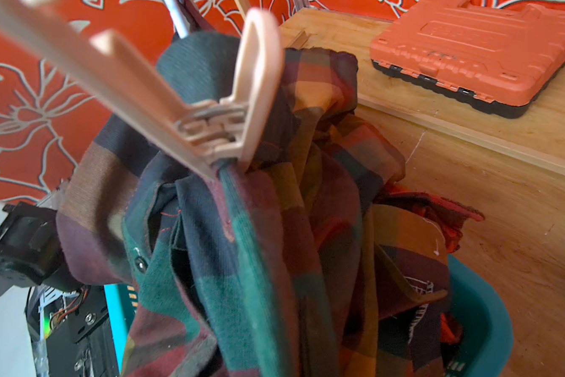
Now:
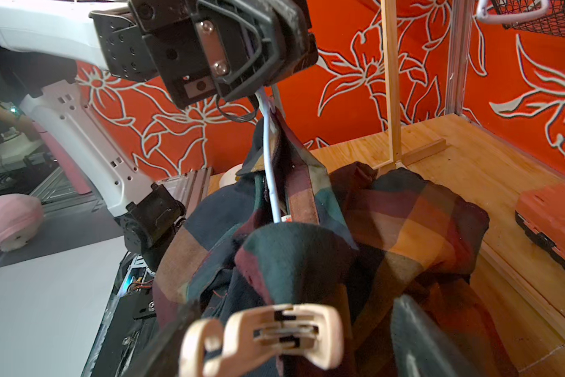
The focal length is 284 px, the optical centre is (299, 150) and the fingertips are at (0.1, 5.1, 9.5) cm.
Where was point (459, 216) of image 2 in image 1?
[335, 64]
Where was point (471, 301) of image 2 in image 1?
[359, 122]
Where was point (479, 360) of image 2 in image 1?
[376, 153]
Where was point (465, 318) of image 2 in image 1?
[359, 133]
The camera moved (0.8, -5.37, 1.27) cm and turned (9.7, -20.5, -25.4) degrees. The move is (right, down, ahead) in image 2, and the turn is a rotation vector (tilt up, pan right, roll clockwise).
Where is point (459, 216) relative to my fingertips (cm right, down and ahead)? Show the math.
In image 1: (335, 64)
Lens distortion: small, but non-square pixels can throw off triangulation
Depth by eye ~ 29.2 cm
Right of the camera ~ 16.4 cm
Down from the camera ~ 6.3 cm
From the fingertips = (right, down, depth) - fingertips = (16.4, 6.3, 29.2) - (0.1, 5.1, 9.5) = (16.3, 1.2, 19.7) cm
Between the fingers? no
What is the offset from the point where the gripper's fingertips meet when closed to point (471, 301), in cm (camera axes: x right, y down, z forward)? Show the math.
In image 1: (359, 122)
Lens distortion: small, but non-square pixels can throw off triangulation
Depth by eye ~ 25.9 cm
Right of the camera ~ 15.7 cm
Down from the camera ~ 12.8 cm
From the fingertips = (right, down, depth) - fingertips = (15.7, 12.8, 25.9) - (0.1, 5.1, 9.5) = (15.6, 7.7, 16.4) cm
Between the fingers? no
